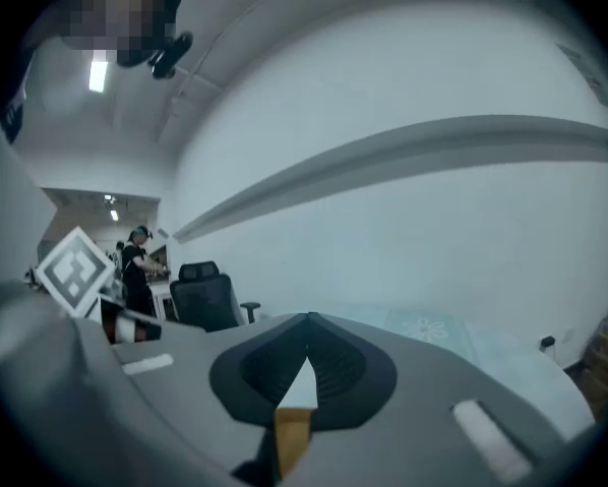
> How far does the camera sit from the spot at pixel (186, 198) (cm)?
164.2 cm
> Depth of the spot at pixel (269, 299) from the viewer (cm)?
106.0 cm
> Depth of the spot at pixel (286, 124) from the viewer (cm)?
75.8 cm
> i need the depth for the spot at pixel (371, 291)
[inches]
27.0 in
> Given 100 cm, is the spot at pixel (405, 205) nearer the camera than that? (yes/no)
yes
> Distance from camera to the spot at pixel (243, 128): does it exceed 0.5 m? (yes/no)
yes
